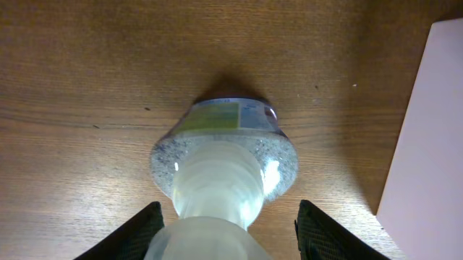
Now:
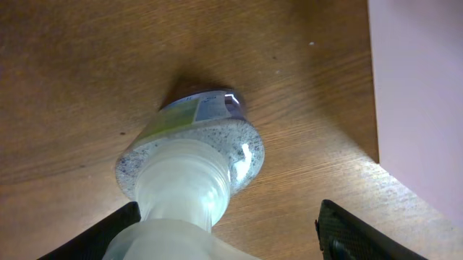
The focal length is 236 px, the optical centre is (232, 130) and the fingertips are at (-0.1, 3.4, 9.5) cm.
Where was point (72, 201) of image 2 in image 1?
[74, 156]
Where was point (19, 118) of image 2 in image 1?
[53, 60]
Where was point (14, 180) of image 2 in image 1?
[24, 118]
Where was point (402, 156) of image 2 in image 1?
[404, 216]
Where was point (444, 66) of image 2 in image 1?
out of view
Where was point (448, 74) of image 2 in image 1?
out of view
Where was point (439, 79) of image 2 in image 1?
out of view
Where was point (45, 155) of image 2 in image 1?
[65, 105]
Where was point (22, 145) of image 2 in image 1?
[46, 88]
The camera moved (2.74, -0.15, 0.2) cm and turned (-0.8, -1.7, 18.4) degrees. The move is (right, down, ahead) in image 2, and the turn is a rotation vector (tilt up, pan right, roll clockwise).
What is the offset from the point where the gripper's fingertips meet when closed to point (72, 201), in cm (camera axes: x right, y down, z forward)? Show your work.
Match in image 1: (74, 156)
Lens distortion: small
With the camera's turn undone = (74, 156) rotated by (0.8, 1.7, -18.4) degrees = (100, 199)
Shift in x = 100 - 72 = 28 px
Pixels from centre = 100 - 232 = -132 px
Depth = (focal length × move right - pixels from centre × move ahead) / shift = (236 × 2.74 - (-132) × 0.2) / 28 = (646.64 - (-26.4)) / 28 = 673.04 / 28 = 24.0 cm
Right of the camera ≈ -16.5 cm
Down from the camera ≈ 7.3 cm
From the fingertips = (right, down, depth) - fingertips = (-16.5, 7.3, 24.0) - (-0.1, 3.4, 9.5) = (-16.4, 3.9, 14.5) cm
If I closed now, would that point be between the fingertips? no
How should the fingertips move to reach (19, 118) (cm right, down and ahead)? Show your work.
Match in image 1: (53, 60)
Lens distortion: small
With the camera's turn undone = (53, 60) rotated by (0.8, 1.7, -18.4) degrees = (50, 116)
Shift in x = 50 - 19 = 31 px
Pixels from centre = 50 - 232 = -182 px
Depth = (focal length × move right - pixels from centre × move ahead) / shift = (236 × 2.74 - (-182) × 0.2) / 31 = (646.64 - (-36.4)) / 31 = 683.04 / 31 = 22.0 cm
Right of the camera ≈ -20.2 cm
Down from the camera ≈ -1.2 cm
From the fingertips = (right, down, depth) - fingertips = (-20.2, -1.2, 22.0) - (-0.1, 3.4, 9.5) = (-20.1, -4.6, 12.5) cm
If I closed now, would that point be between the fingertips? no
